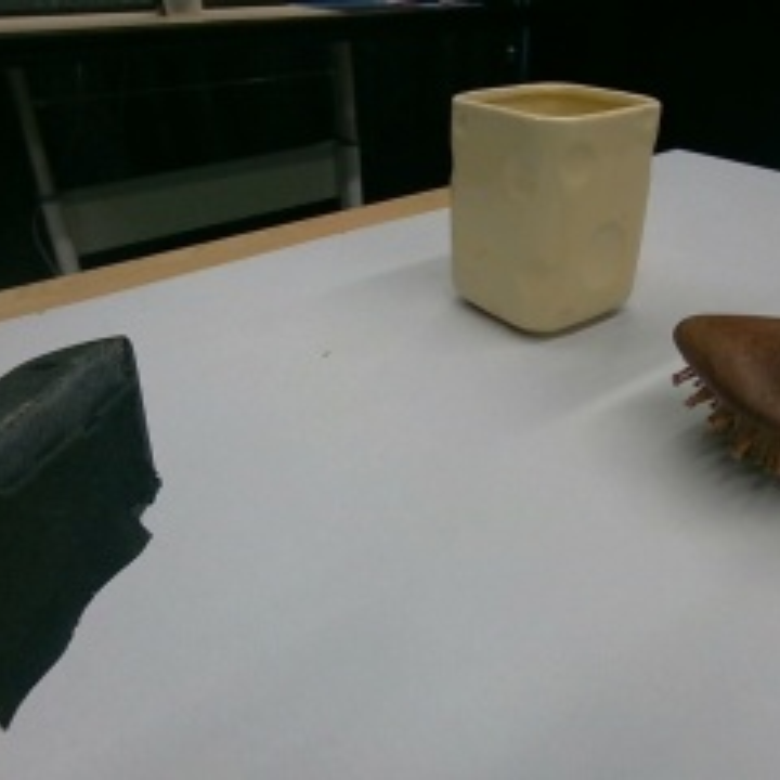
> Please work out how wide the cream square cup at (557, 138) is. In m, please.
About 0.097 m
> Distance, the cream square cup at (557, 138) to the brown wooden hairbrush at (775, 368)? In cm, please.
About 13.5 cm
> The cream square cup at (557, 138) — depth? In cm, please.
About 30.7 cm
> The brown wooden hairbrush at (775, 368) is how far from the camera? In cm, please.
About 25.6 cm
